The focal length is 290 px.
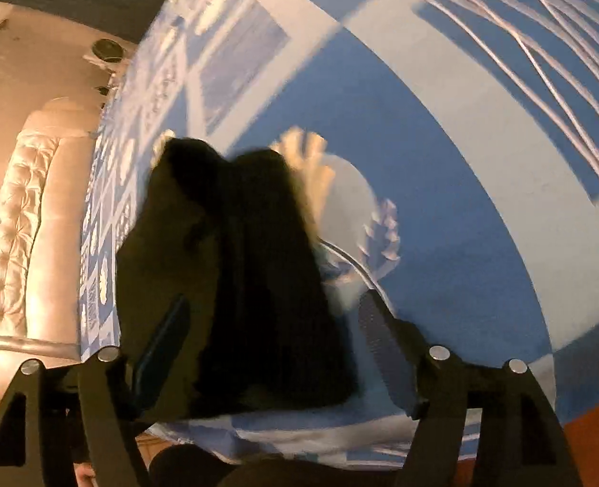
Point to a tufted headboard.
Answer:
(21, 226)

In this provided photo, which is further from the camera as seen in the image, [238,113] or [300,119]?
[238,113]

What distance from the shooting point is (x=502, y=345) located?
99mm

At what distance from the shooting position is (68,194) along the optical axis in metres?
1.121

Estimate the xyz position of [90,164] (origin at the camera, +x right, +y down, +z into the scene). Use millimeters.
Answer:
(-1145, -414, 1270)

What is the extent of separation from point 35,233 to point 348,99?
4.850 feet

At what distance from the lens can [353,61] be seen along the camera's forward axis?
6.76 inches

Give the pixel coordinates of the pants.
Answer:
[236,278]

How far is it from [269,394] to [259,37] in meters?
0.333

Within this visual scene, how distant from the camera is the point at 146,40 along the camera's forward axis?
100.4 cm

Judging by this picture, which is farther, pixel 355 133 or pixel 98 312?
pixel 98 312

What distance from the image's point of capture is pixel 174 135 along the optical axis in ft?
1.271

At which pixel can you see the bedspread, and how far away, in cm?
[441,150], 12.9 cm

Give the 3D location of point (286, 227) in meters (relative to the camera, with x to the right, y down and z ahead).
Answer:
(-0.008, -0.010, 0.179)

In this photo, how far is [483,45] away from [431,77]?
0.039 metres

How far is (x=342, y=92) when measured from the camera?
0.580ft

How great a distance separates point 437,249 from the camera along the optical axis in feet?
0.417

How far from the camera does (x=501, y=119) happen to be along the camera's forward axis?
106mm

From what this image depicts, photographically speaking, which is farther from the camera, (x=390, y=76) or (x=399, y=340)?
(x=390, y=76)

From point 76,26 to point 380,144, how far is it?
10.957ft
